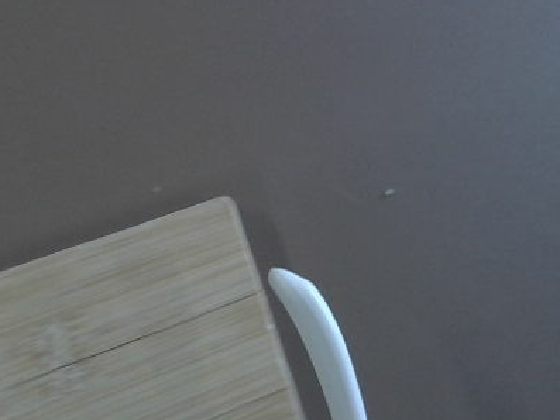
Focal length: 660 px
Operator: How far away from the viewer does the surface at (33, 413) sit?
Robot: Approximately 20.0 cm.
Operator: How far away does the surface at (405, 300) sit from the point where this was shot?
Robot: Approximately 23.3 cm.
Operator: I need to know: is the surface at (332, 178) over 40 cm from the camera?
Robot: Nope.
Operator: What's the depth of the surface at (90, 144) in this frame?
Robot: Approximately 23.0 cm.
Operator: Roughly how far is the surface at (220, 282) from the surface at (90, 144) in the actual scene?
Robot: Approximately 6.8 cm.
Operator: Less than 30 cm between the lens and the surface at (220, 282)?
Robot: Yep.
